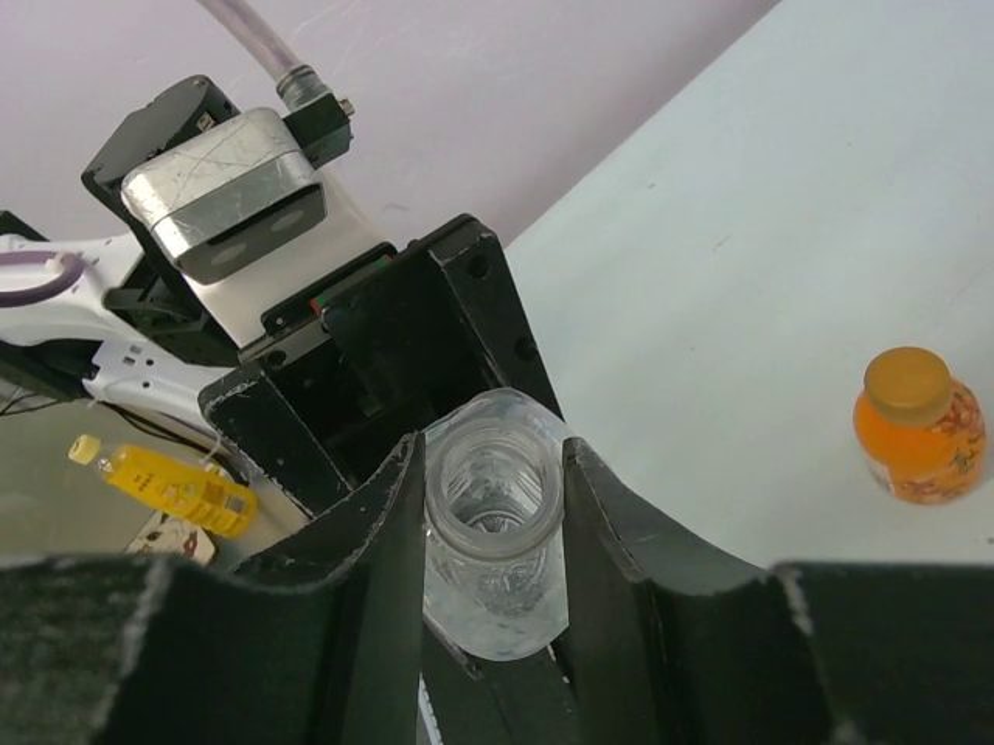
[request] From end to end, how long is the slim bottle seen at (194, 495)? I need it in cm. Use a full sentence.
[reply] The length of the slim bottle seen at (194, 495) is about 22.2 centimeters.
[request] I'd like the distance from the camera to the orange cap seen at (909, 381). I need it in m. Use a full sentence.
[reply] The camera sees the orange cap seen at (909, 381) at a depth of 0.320 meters.
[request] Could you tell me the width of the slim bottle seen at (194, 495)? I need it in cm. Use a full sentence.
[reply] The estimated width of the slim bottle seen at (194, 495) is 5.9 centimeters.
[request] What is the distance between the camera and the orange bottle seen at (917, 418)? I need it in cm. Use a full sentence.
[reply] Measured from the camera, the orange bottle seen at (917, 418) is 32.2 centimeters away.
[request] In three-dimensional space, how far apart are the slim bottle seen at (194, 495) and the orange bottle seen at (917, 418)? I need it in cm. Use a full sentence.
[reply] A string stretched from the slim bottle seen at (194, 495) to the orange bottle seen at (917, 418) would measure 73.8 centimeters.
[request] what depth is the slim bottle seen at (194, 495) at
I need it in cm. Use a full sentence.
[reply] From the lens, the slim bottle seen at (194, 495) is about 73.6 centimeters away.
